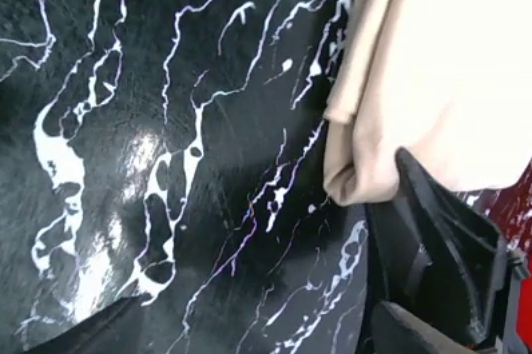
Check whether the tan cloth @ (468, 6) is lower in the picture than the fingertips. No.
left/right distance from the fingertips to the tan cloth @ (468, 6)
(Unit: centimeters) Should be 12.1 centimeters right.
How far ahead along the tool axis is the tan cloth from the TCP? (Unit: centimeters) 22.3 centimeters in the pointing direction.
